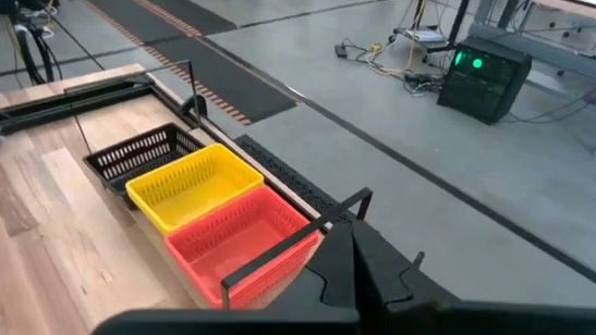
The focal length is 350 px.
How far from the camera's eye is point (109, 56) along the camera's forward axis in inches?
122.62

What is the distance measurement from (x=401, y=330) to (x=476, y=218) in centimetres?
206.0

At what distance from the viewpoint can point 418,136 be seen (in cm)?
246.1

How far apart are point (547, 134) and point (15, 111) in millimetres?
3110

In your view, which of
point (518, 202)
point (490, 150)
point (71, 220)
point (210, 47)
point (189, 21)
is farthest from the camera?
point (189, 21)

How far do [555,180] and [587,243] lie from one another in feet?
1.73

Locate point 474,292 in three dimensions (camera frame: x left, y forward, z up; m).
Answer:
(-0.777, 1.505, -0.549)

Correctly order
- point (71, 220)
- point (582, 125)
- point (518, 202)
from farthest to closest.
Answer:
1. point (582, 125)
2. point (518, 202)
3. point (71, 220)

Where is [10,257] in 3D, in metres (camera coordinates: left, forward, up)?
(0.414, 0.513, -0.130)

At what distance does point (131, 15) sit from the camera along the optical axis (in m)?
3.91

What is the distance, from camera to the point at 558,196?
2.06 metres

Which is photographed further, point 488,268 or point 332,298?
point 488,268

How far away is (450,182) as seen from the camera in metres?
2.09

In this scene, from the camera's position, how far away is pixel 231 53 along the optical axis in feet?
10.93

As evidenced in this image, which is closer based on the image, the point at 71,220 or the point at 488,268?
the point at 71,220

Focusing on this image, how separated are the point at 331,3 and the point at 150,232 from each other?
493.8 cm

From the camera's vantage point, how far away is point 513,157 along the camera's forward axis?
2339 millimetres

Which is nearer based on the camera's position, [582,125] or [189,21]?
[582,125]

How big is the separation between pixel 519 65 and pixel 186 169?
8.586ft

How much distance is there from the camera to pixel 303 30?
3.93m

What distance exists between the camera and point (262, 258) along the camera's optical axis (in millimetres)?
330

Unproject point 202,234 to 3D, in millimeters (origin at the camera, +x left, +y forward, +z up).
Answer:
(125, 462, -88)

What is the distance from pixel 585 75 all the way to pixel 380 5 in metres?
3.17
